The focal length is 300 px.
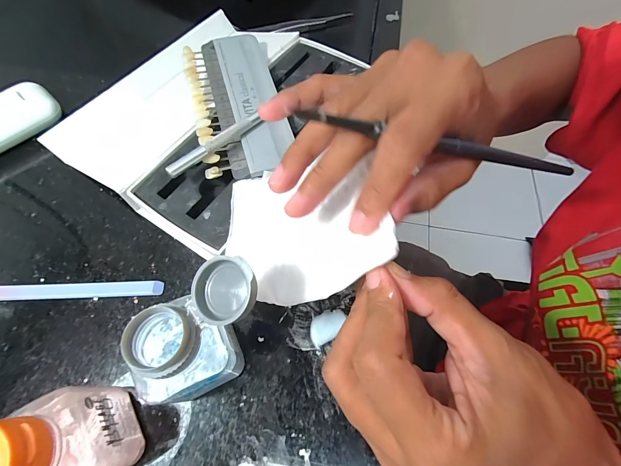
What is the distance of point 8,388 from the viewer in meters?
0.17

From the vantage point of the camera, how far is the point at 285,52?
0.27 metres

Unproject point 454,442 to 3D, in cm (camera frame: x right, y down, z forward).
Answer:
(4.9, 7.1, 10.3)

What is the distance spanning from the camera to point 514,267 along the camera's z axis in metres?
0.71

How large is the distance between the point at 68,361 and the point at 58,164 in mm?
157

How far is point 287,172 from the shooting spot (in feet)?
0.50

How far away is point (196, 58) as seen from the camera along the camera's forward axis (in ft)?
0.84

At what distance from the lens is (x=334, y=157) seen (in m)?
0.14

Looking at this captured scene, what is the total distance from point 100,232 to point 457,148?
240 millimetres

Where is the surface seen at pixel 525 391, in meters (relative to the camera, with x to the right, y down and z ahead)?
(0.087, 0.064, 0.122)

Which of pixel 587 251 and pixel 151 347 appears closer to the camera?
pixel 151 347

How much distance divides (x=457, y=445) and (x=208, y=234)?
6.43 inches

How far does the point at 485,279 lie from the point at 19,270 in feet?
1.71

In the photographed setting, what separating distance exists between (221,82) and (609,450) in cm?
32.0

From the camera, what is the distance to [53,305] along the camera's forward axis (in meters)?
0.19

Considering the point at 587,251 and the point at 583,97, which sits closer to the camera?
the point at 587,251

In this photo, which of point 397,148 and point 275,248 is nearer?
point 397,148

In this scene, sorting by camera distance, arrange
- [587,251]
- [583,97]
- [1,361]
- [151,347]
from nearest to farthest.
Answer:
[151,347]
[1,361]
[587,251]
[583,97]

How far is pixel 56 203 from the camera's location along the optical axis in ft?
0.75

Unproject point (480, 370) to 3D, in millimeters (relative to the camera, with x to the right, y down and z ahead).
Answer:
(70, 57, 125)

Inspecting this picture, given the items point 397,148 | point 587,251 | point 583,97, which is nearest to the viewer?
point 397,148

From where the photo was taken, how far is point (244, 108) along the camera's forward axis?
0.761 feet

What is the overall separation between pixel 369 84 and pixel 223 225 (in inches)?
4.73
